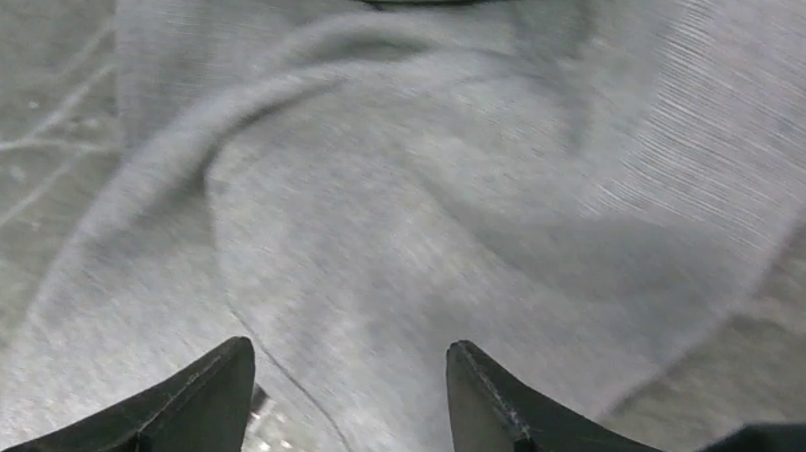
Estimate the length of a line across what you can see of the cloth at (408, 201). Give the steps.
Physical span ~ 24.0 cm
Edge pixels: (125, 136), (758, 282)
Span in pixels = sqrt((758 - 125)**2 + (282 - 136)**2) = 650 px
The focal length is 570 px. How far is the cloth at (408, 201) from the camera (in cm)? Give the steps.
Depth = focal length * physical span / span in pixels = 570 * 24.0 / 650 = 21.0 cm
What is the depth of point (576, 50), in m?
0.199
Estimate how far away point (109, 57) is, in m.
0.231
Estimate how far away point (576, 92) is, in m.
0.193
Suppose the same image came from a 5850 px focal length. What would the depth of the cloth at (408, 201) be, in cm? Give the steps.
Depth = focal length * physical span / span in pixels = 5850 * 24.0 / 650 = 216.0 cm
